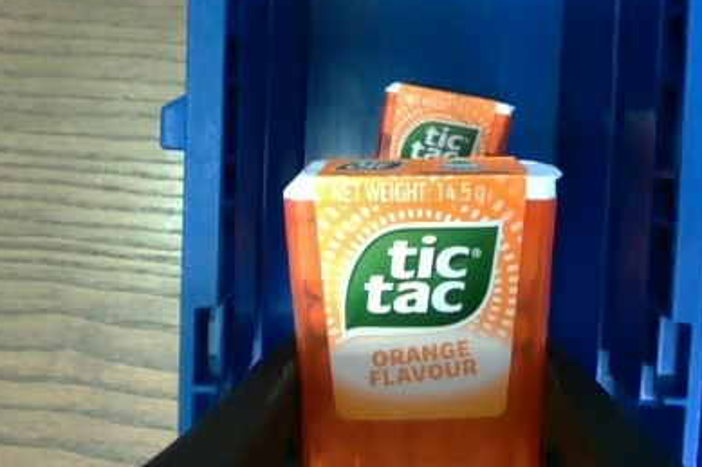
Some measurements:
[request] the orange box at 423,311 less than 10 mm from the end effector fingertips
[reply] no
